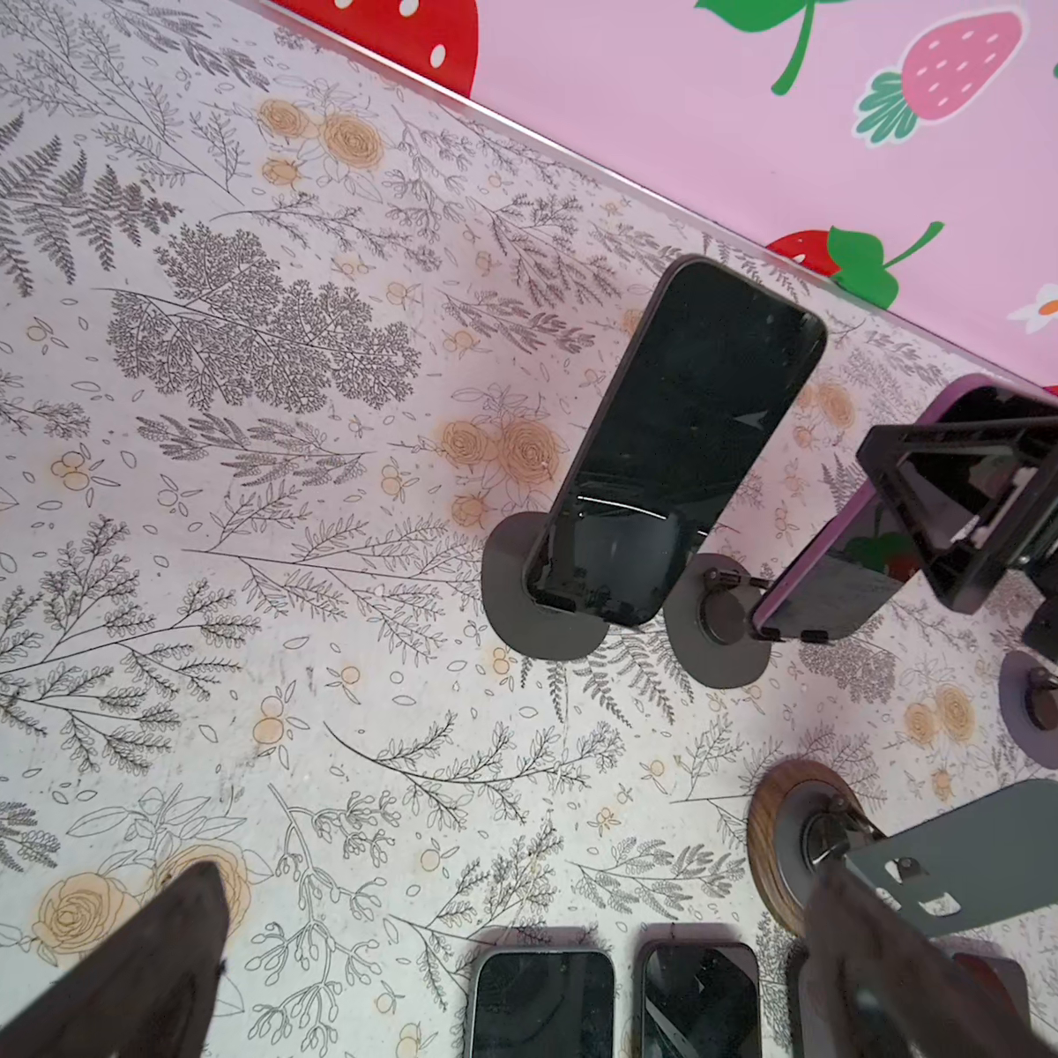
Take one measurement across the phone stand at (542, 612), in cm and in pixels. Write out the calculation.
Real size ≈ 8.2 cm
Opposite edges: (495, 527), (568, 660)
Size in pixels = √((568 - 495)² + (660 - 527)²) = 152 px
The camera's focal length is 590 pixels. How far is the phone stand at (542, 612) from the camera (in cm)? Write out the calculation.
Depth = focal length × real size / size in pixels = 590 × 8.2 / 152 = 31.8 cm
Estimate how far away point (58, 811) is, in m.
0.24
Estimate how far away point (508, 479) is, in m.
0.35
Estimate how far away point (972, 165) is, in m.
0.47
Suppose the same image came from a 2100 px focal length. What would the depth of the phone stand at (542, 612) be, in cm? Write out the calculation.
Depth = focal length × real size / size in pixels = 2100 × 8.2 / 152 = 113.3 cm
